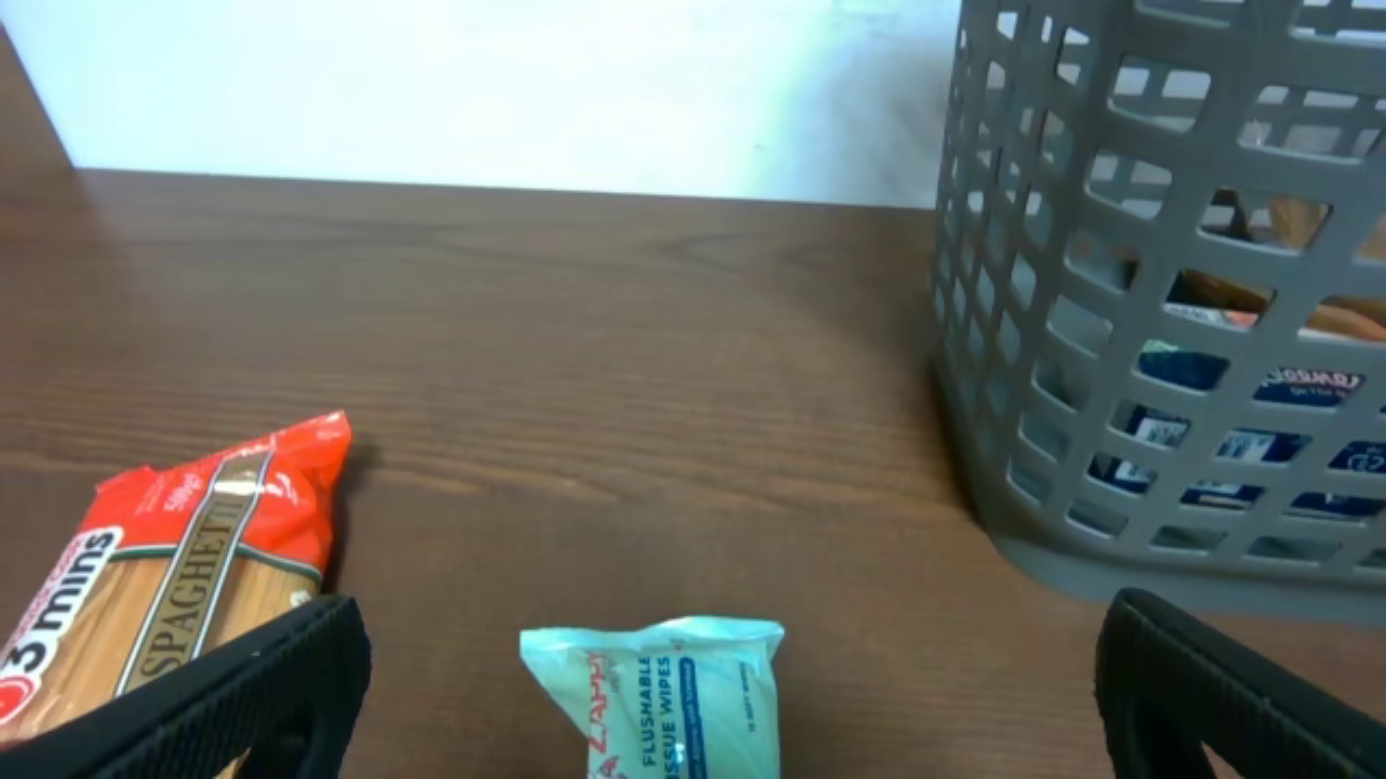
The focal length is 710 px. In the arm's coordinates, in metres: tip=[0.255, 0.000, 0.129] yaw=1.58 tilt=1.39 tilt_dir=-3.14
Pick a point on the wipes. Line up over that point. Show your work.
Wipes: at (661, 697)
Where the gripper would land: below the picture
Offset right in the picture: about -0.006 m
Offset up in the picture: about 0.052 m
Picture right, in the arm's axes = (cos(yaw), sin(yaw)) = (cos(1.58), sin(1.58)) = (-0.009, 1.000)
Picture up, in the arm's axes = (-sin(yaw), cos(yaw)) = (-1.000, -0.009)
Move = offset right * picture right + offset up * picture up = -0.006 * (-0.009, 1.000) + 0.052 * (-1.000, -0.009) = (-0.052, -0.006) m
New position = tip + move = (0.255, 0.000) + (-0.052, -0.006) = (0.203, -0.006) m
Length of the move = sqrt((-0.052)^2 + (-0.006)^2) = 0.052 m
Lined up to begin with (within 0.02 m)? 0.052 >= 0.02, so no
